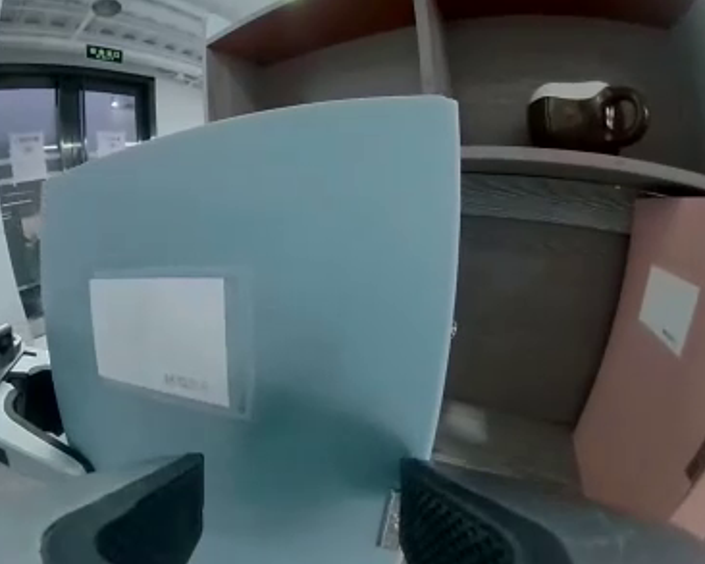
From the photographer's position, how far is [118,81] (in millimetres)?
2442

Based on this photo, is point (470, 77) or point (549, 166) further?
point (470, 77)

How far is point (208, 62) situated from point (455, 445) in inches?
26.00

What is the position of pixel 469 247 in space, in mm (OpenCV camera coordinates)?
(160, -49, 398)

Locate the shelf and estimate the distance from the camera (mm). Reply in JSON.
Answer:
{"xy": [519, 308], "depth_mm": 382}

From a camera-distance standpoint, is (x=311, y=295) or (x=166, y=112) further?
(x=166, y=112)

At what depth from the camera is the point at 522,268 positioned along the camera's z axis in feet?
1.216

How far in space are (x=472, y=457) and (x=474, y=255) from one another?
0.264 m

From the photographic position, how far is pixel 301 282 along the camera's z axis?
0.313 feet

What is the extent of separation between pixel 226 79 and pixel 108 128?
3.655 meters

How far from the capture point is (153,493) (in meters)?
0.049

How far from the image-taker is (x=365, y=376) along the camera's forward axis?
94mm

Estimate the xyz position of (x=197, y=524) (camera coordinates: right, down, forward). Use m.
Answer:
(-0.048, 0.080, 0.067)

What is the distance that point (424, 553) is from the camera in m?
0.062

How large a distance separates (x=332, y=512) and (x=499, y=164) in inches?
12.58

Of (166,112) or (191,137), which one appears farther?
(166,112)

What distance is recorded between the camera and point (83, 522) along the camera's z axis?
1.17 inches

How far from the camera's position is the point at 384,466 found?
0.092m
